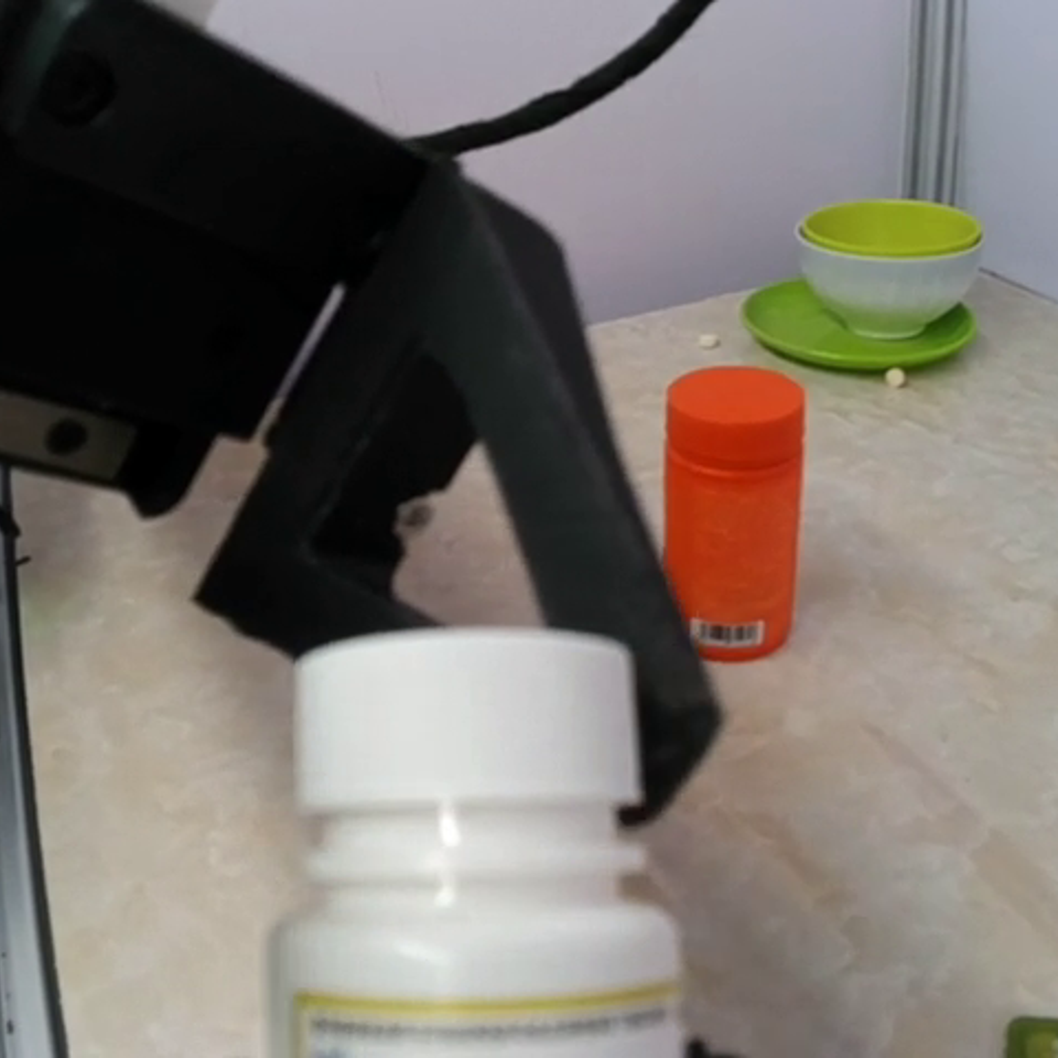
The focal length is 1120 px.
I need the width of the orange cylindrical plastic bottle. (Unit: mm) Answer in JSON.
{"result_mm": 52}

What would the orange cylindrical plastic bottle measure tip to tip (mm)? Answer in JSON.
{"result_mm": 116}

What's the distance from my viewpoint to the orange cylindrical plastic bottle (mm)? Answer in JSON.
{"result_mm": 404}

